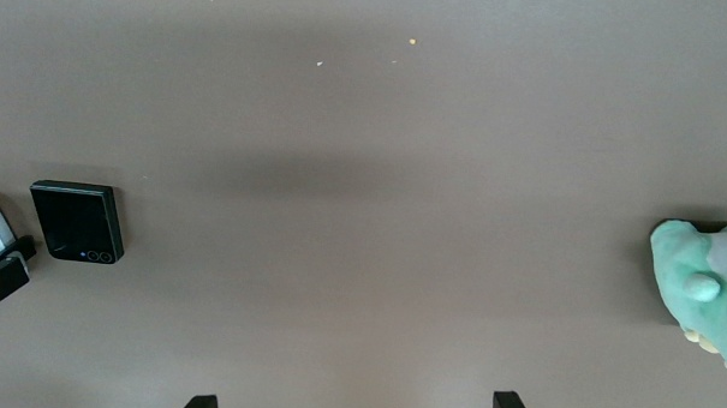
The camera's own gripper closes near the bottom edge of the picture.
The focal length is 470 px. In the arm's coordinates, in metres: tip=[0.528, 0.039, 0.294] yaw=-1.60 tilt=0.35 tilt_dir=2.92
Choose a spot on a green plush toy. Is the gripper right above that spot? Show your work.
Green plush toy: at (719, 304)
Where the gripper would land: (394, 156)
Offset right in the image ≈ 0.264 m
Offset up in the image ≈ -0.088 m
Image right, in the arm's axes = (cos(yaw), sin(yaw)) = (cos(-1.60), sin(-1.60)) = (-0.029, -1.000)
Image up, in the arm's axes = (-sin(yaw), cos(yaw)) = (1.000, -0.029)
Move = offset right · image right + offset up · image up = 0.264 · (-0.029, -1.000) + (-0.088) · (1.000, -0.029) = (-0.096, -0.261) m
Goal = tip + move = (0.528, 0.039) + (-0.096, -0.261) = (0.432, -0.222) m
Distance to move = √((-0.096)² + (-0.261)²) = 0.278 m
Lined up (within 0.02 m)? 0.278 ≥ 0.02, so no
